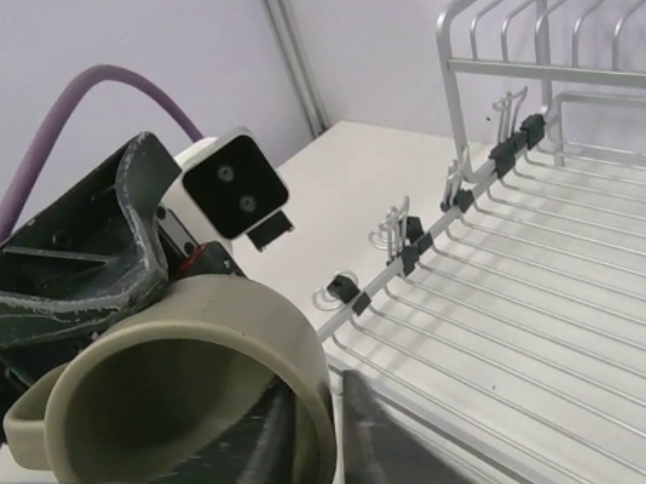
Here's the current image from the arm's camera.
The Euclidean distance from the gripper fingertips to the beige cup is 4.5cm.
